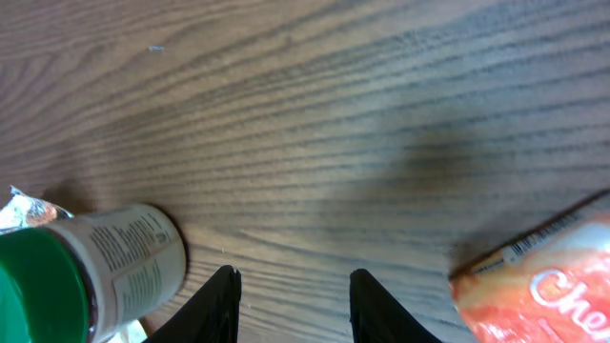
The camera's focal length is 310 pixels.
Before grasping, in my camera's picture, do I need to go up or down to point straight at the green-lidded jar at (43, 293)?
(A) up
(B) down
B

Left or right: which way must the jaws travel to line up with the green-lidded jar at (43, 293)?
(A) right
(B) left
B

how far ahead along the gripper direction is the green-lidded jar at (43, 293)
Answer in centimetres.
1.8 centimetres

